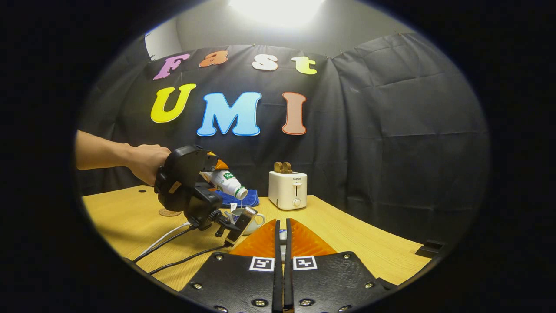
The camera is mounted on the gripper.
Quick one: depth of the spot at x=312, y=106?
Looks like 0.809 metres.

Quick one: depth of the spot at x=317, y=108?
Looks like 0.807 metres.

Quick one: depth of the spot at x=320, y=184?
Looks like 0.769 metres.

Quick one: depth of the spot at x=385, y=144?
Looks like 0.488 metres.

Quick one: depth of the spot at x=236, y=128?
Looks like 0.707 metres.

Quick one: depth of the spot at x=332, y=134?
Looks like 0.768 metres.

